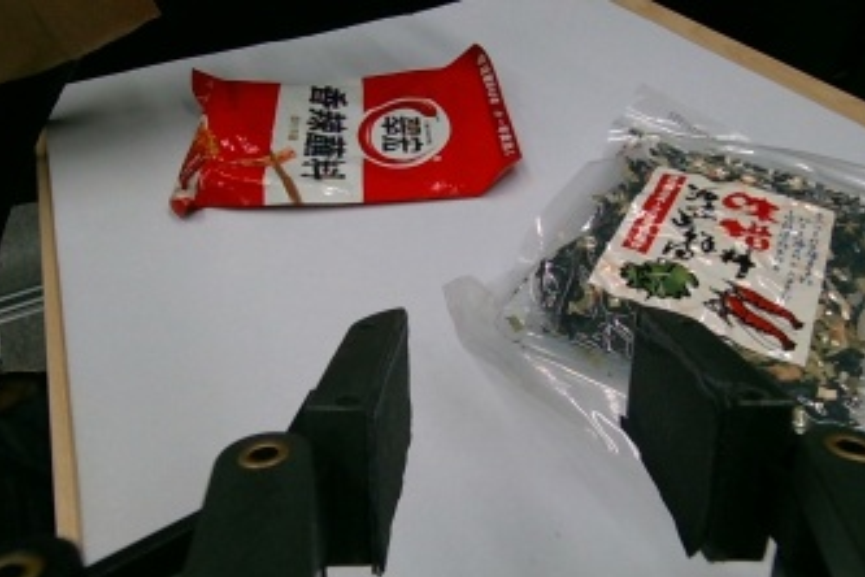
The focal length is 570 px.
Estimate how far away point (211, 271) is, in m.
0.302
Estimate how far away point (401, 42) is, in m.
0.492
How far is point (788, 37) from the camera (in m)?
1.390
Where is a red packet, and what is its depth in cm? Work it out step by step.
Pixel: (393, 136)
Edge pixels: (190, 147), (508, 117)
Span in the image = √((508 − 190)² + (147 − 117)²) = 319 px
Physical span ≈ 20.4 cm
Depth = focal length × physical span / span in the image = 570 × 20.4 / 319 = 36.5 cm
